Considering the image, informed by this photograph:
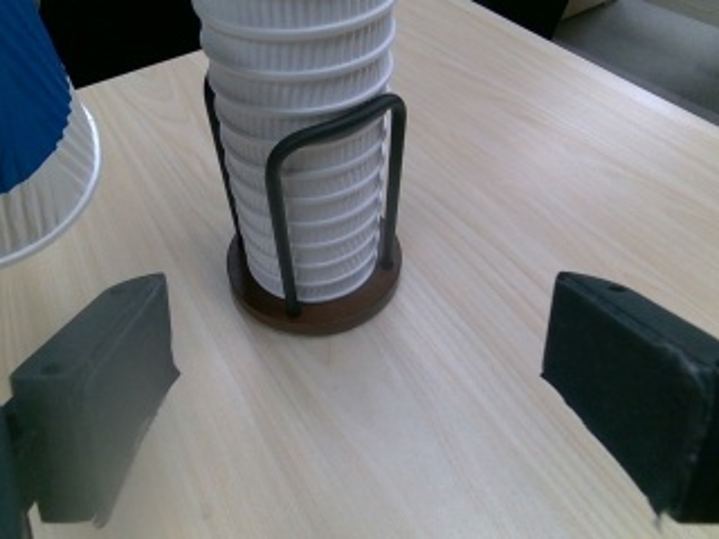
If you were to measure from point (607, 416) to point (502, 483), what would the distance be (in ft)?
0.546

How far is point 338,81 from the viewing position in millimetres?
179

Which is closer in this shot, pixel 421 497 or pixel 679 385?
pixel 679 385

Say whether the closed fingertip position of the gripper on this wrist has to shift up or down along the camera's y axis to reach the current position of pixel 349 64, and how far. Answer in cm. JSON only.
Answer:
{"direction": "up", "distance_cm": 8.0}

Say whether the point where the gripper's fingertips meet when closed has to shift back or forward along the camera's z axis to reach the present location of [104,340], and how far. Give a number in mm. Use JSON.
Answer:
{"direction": "back", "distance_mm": 44}

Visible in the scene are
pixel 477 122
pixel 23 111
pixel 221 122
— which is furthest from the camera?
pixel 477 122

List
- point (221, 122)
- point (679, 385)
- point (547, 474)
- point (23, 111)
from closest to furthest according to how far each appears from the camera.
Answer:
point (679, 385), point (23, 111), point (221, 122), point (547, 474)

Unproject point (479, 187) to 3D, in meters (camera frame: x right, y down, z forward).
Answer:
(0.085, -0.059, 0.358)

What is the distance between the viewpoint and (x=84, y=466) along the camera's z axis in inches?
2.50

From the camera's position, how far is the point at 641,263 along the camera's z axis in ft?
1.036

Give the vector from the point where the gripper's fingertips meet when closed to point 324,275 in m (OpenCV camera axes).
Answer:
(-0.017, -0.003, 0.146)

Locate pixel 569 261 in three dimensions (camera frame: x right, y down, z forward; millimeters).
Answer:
(130, -5, 316)

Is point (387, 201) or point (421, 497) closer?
point (421, 497)

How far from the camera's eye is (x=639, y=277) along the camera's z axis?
30.9 centimetres

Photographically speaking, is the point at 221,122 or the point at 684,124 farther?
the point at 684,124

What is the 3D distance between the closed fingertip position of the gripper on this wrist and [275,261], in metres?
0.148

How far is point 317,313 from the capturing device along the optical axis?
0.890ft

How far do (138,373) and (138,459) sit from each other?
7.32 inches

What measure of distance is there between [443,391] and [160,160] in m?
0.277

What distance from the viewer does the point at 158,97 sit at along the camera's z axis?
16.95 inches

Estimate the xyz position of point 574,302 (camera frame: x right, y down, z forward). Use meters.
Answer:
(0.038, 0.006, 0.091)

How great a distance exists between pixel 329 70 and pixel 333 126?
0.021 metres

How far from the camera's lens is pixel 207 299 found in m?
0.291

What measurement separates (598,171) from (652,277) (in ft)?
0.320

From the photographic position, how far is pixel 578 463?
23.8 cm

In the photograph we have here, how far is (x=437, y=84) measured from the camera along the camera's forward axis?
443mm

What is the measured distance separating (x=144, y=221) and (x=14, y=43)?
0.849 feet
